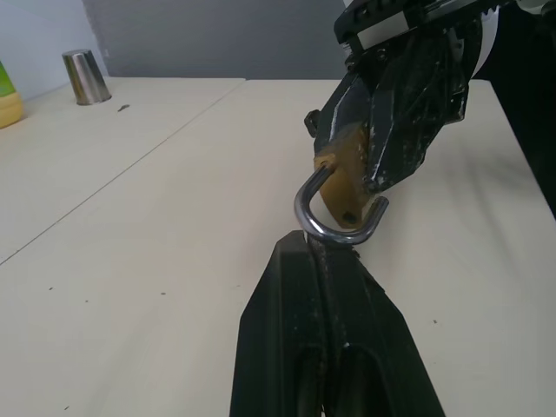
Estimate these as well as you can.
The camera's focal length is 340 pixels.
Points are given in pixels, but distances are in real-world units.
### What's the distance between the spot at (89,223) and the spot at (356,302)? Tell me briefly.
Somewhere around 0.272 m.

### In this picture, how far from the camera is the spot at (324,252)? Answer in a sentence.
I'd say 0.078 m.

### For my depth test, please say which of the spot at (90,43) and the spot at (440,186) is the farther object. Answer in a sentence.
The spot at (90,43) is further.

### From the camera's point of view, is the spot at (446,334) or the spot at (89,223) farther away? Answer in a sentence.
My answer is the spot at (89,223).

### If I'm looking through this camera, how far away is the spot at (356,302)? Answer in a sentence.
That's 0.065 m.

